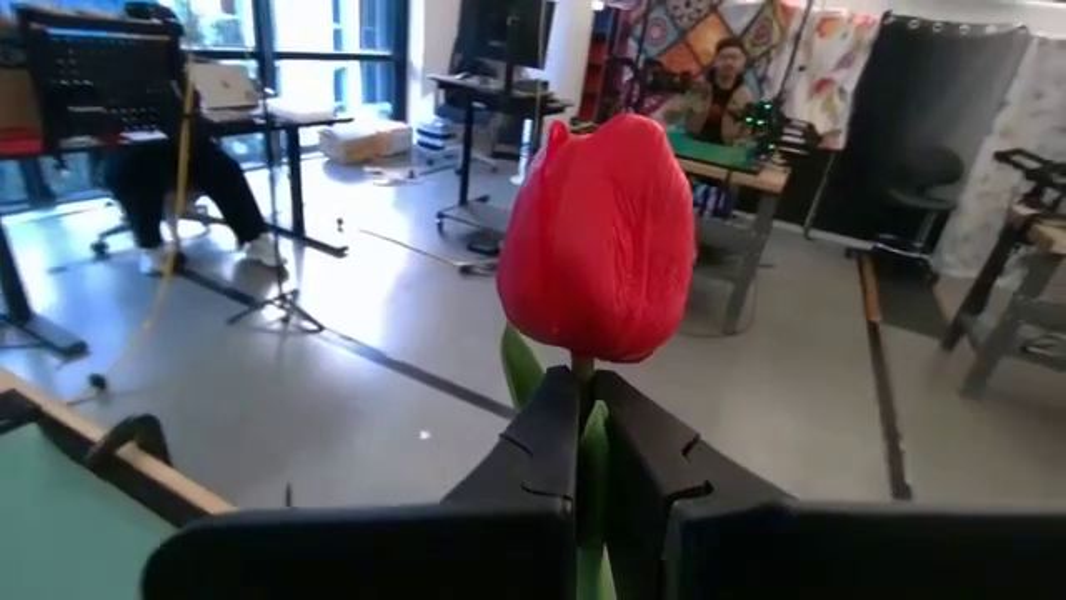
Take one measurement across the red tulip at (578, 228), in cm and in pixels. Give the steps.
True size ≈ 3.5 cm
Edges: (514, 214), (694, 256)
Size in the image = √((694 - 514)² + (256 - 214)²) = 185 px
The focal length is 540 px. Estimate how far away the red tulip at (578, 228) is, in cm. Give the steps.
Distance = focal length × true size / size in the image = 540 × 3.5 / 185 = 10.2 cm
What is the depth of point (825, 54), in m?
4.12
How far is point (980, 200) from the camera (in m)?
4.01
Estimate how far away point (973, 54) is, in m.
3.88
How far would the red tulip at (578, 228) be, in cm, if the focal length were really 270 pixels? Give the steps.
Distance = focal length × true size / size in the image = 270 × 3.5 / 185 = 5.1 cm
